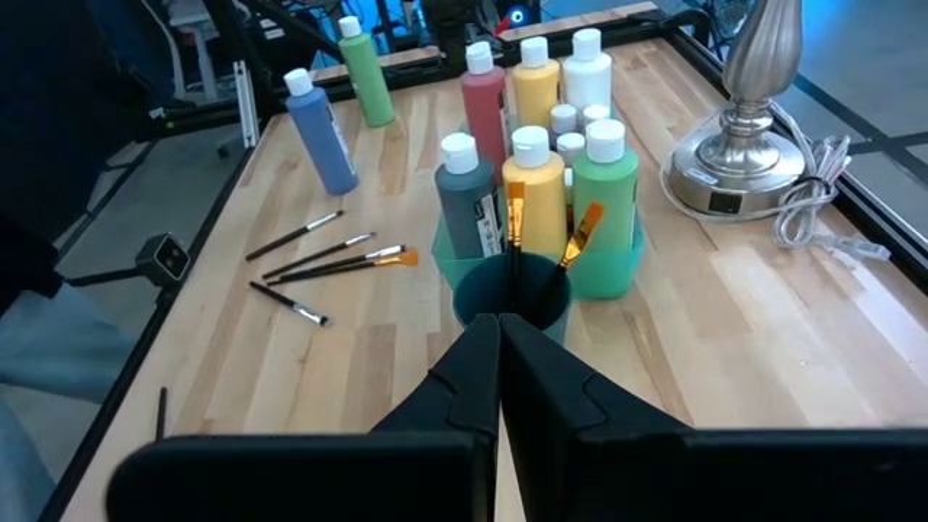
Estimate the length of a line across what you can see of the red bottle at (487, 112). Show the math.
Physical size: about 4.5 cm
Edge pixels: (465, 114), (506, 112)
Apparent size = sqrt((506 - 465)^2 + (114 - 112)^2) = 41 px
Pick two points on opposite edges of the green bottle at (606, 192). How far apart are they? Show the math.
Physical size: about 10.7 cm
Edge pixels: (606, 119), (606, 251)
Apparent size = 251 - 119 = 132 px
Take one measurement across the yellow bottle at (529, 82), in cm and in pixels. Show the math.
Physical size: about 4.6 cm
Edge pixels: (514, 82), (557, 82)
Apparent size = 557 - 514 = 43 px
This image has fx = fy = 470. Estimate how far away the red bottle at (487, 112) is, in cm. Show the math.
Distance = focal length * physical size / apparent size = 470 * 4.5 / 41 = 51.6 cm
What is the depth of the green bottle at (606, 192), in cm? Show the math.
Distance = focal length * physical size / apparent size = 470 * 10.7 / 132 = 38.1 cm
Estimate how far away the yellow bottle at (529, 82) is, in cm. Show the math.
Distance = focal length * physical size / apparent size = 470 * 4.6 / 43 = 50.3 cm
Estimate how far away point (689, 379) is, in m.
0.368
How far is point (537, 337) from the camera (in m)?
0.089
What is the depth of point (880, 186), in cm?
159.7
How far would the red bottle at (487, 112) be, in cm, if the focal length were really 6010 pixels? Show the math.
Distance = focal length * physical size / apparent size = 6010 * 4.5 / 41 = 659.6 cm
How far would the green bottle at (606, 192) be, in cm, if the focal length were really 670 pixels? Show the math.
Distance = focal length * physical size / apparent size = 670 * 10.7 / 132 = 54.3 cm
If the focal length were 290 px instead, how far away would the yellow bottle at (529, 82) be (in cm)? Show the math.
Distance = focal length * physical size / apparent size = 290 * 4.6 / 43 = 31.0 cm
